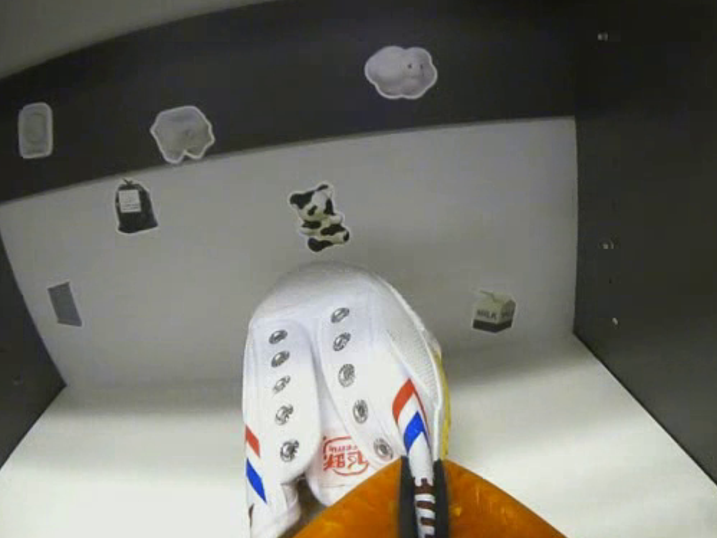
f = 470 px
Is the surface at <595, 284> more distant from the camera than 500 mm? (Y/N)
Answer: N
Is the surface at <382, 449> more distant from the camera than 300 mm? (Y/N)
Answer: N
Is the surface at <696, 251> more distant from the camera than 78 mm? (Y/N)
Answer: Y
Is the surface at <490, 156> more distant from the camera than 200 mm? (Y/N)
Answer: Y
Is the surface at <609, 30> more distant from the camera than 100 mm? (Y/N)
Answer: Y
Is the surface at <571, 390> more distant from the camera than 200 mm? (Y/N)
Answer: Y
